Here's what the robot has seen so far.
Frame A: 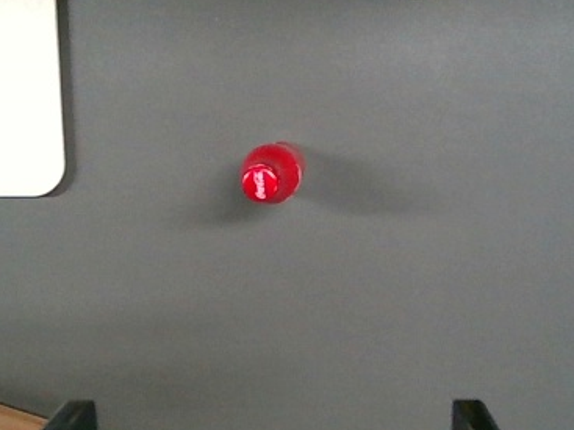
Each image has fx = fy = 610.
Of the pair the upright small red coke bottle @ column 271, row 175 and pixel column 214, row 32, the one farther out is pixel column 214, row 32.
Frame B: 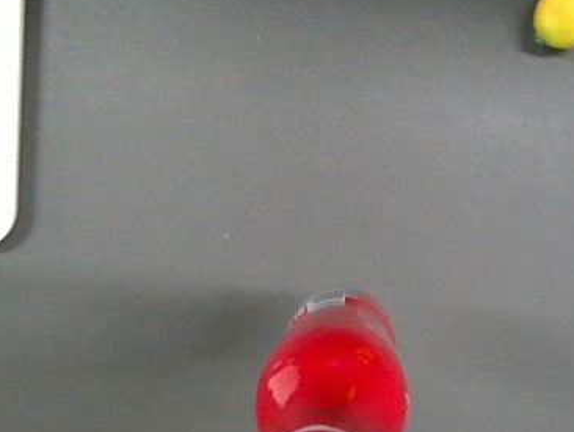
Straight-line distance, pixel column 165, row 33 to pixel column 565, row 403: 41 centimeters.
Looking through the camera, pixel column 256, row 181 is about 46 centimeters away.
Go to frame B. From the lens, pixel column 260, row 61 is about 45 centimeters away.
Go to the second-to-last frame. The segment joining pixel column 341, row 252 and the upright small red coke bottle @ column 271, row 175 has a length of 21 centimeters.
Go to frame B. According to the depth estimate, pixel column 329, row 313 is 23 centimeters from the camera.
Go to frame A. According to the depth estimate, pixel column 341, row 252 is 64 centimeters from the camera.
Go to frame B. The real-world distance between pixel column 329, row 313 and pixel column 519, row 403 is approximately 31 centimeters.
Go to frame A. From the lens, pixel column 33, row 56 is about 62 centimeters away.
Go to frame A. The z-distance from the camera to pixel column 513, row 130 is 61 centimeters.
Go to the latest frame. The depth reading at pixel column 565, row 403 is 45 centimeters.
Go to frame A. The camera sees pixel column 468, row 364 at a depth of 65 centimeters.
